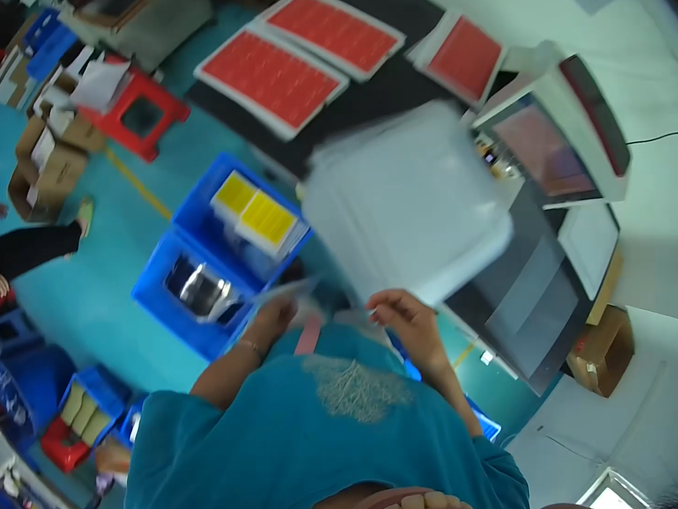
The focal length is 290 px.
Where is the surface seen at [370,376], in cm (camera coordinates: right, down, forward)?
(4.1, 14.9, 32.6)

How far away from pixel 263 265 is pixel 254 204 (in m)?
0.29

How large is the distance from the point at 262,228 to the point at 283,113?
2.106ft

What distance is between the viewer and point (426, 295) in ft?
1.62

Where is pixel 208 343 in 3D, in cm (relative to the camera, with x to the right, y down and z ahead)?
(-58.6, 40.5, 115.2)

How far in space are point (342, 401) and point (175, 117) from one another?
1497 millimetres

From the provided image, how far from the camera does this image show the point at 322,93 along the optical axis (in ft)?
1.68

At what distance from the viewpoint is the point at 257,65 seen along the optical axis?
486 millimetres

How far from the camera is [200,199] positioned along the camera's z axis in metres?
1.09

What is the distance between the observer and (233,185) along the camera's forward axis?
3.710 feet

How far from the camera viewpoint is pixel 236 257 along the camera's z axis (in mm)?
1289

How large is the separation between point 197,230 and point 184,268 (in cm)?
20.9

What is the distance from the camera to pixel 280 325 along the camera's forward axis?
590mm

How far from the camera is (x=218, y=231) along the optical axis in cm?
126.8

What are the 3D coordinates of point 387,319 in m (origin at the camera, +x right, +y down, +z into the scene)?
(0.065, 0.087, 0.374)

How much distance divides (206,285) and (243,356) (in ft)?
2.88

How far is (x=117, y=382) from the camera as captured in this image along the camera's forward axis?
121.0cm
